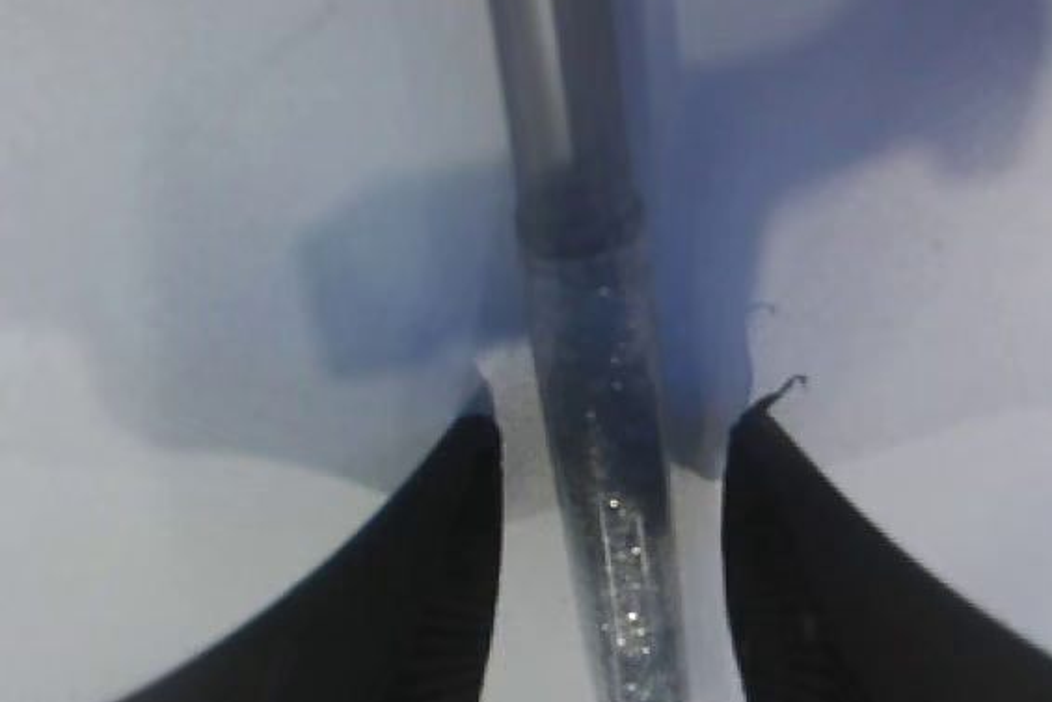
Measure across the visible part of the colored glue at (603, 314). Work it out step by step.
Actual span ≈ 1.4 cm
Opposite edges: (529, 324), (649, 309)
Span in the image = √((649 − 529)² + (324 − 309)²) = 121 px
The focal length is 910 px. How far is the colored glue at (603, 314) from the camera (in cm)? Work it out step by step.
Depth = focal length × actual span ÷ span in the image = 910 × 1.4 ÷ 121 = 10.5 cm
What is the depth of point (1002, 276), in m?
0.12
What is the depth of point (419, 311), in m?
0.11
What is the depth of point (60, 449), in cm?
10.7
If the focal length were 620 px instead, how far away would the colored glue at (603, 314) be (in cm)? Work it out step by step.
Depth = focal length × actual span ÷ span in the image = 620 × 1.4 ÷ 121 = 7.2 cm
